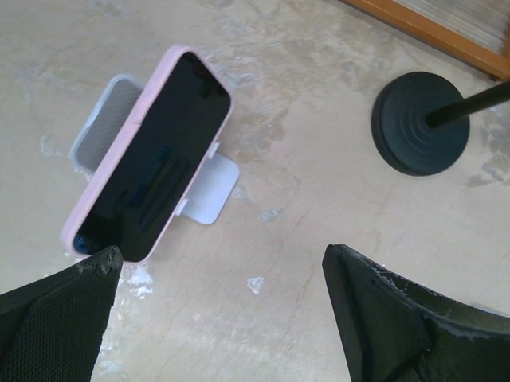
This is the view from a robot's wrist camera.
(1) Turning the camera which way, right or left, would fail to move the pink-cased phone at pixel (x=175, y=52) toward the centre of the frame?
Solution: right
(2) Which way should the pink-cased phone at pixel (x=175, y=52) slide to reach the nearer side edge of the photo, right or left?
Solution: left
